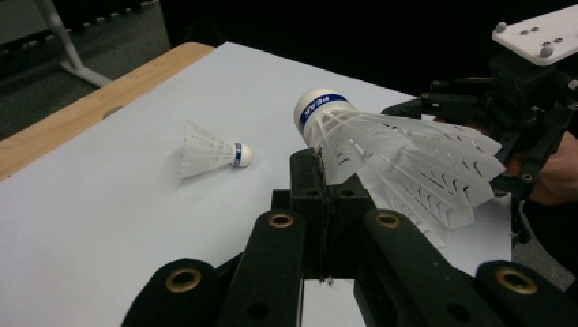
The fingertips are 17 cm off the table.
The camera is 26 cm above the table.
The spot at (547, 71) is 17 cm above the table.
